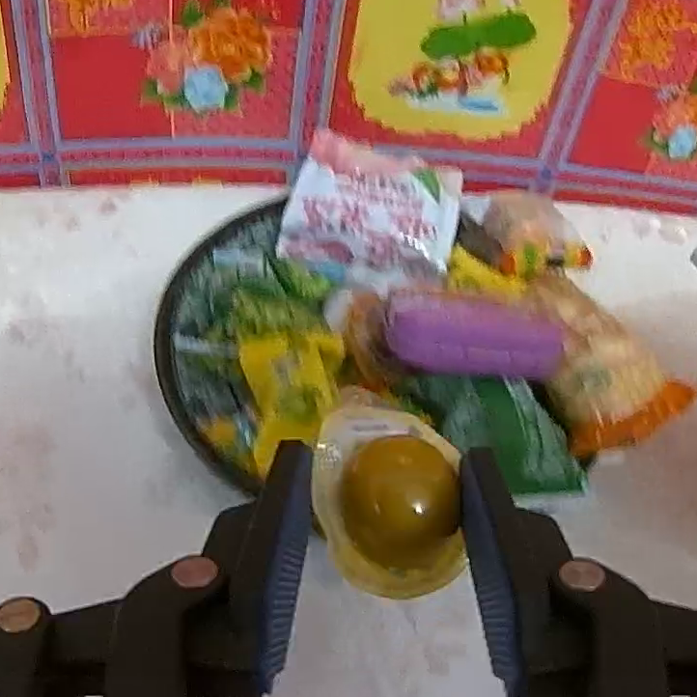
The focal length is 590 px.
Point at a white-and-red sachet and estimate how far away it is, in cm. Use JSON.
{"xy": [372, 215], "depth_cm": 23.6}
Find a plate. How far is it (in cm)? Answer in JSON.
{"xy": [169, 326], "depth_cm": 20.5}
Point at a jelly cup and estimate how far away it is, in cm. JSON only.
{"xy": [398, 505], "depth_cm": 10.7}
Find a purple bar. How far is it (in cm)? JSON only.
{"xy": [473, 336], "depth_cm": 17.5}
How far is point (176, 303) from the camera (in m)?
0.213
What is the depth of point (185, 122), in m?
0.291
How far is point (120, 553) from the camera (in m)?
0.161
